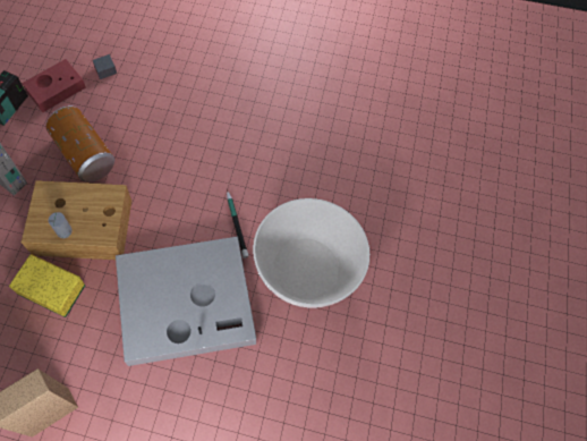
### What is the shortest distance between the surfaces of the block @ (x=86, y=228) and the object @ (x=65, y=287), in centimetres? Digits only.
1.1

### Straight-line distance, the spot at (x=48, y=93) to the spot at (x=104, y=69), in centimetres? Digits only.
10.9

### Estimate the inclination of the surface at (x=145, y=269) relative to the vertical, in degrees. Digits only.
90

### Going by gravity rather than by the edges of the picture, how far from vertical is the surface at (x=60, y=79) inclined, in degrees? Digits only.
90

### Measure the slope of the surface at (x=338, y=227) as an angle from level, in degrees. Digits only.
67

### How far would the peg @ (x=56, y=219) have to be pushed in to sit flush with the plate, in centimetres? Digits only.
4.2

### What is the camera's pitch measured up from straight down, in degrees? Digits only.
26

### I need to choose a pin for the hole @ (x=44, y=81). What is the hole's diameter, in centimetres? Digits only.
3.0

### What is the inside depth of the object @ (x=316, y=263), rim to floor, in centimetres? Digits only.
7.4

